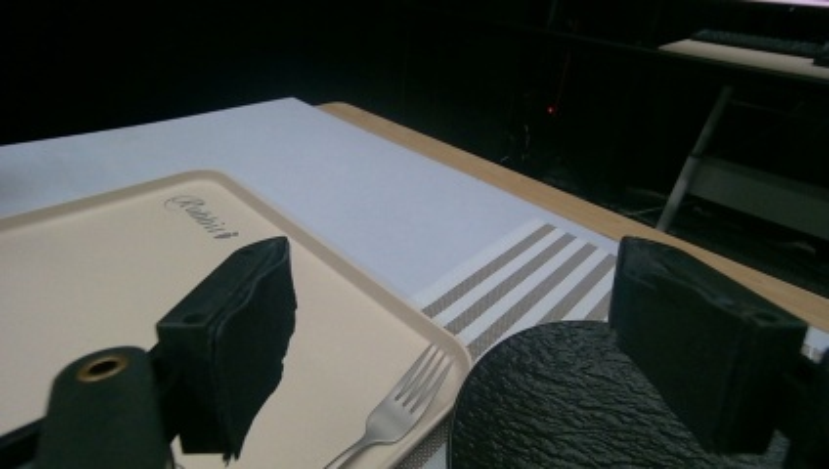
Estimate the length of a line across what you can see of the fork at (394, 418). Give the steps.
Actual span ~ 2.3 cm
Endpoints: (379, 405), (409, 430)
Apparent span = sqrt((409 - 379)**2 + (430 - 405)**2) = 39 px
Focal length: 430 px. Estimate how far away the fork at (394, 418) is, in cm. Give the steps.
Distance from the camera = focal length * actual span / apparent span = 430 * 2.3 / 39 = 25.4 cm
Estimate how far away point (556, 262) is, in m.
0.385
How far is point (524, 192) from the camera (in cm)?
52.3
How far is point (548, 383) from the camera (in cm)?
25.5
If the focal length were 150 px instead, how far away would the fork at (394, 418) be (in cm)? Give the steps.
Distance from the camera = focal length * actual span / apparent span = 150 * 2.3 / 39 = 8.8 cm
